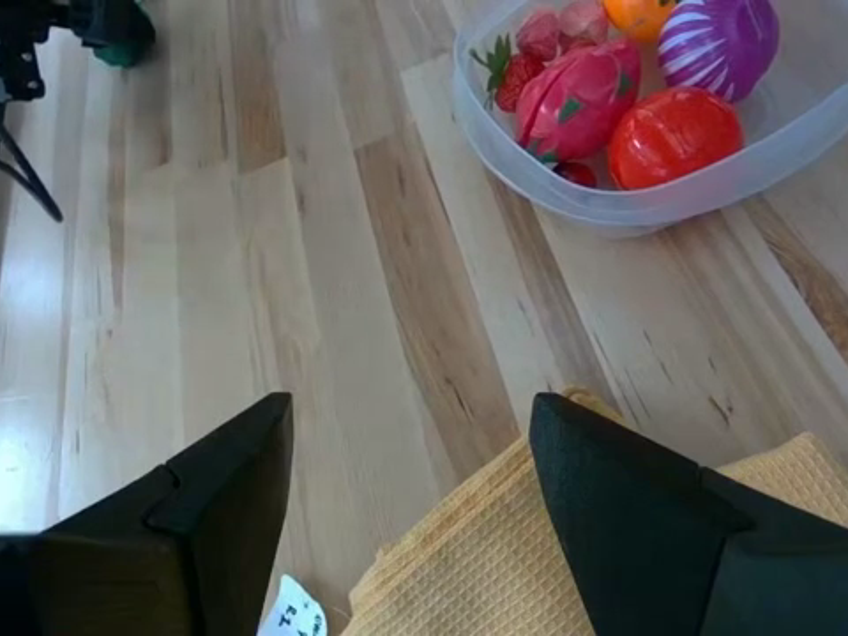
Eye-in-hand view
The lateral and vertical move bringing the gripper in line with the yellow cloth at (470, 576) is 3 centimetres to the right and 11 centimetres down.
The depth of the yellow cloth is 21 centimetres.
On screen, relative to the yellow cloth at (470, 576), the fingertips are higher.
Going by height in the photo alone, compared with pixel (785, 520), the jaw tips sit higher.
